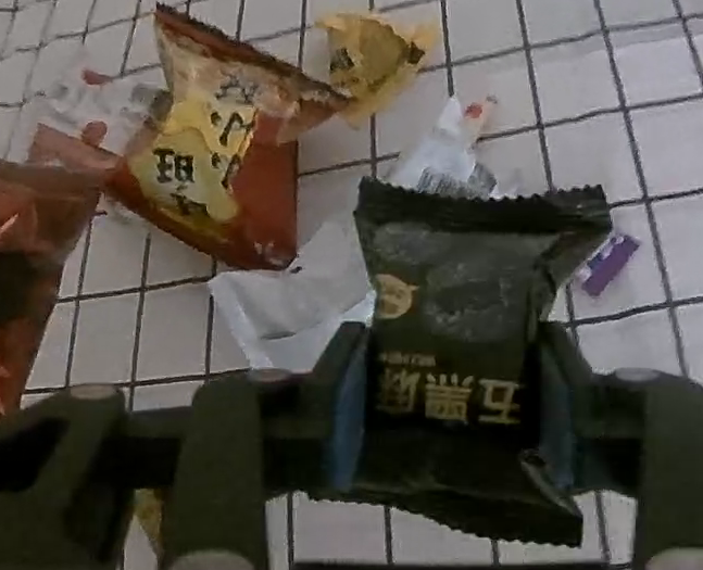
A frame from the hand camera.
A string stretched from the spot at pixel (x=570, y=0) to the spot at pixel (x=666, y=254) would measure 5.7in.
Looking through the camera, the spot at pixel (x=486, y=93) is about 14.1in away.
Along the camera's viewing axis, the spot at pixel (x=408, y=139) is 14.2in out.
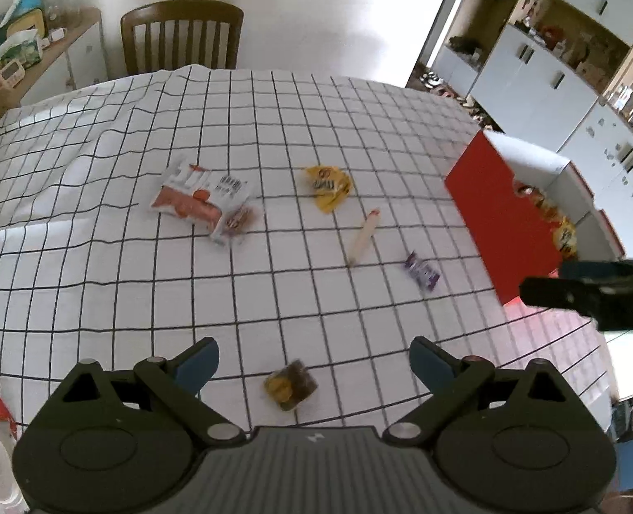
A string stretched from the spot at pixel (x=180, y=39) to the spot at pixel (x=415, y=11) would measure 35.3in.
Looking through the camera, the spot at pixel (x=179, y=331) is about 9.4in away.
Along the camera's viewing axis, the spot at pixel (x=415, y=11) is 35.3in out.
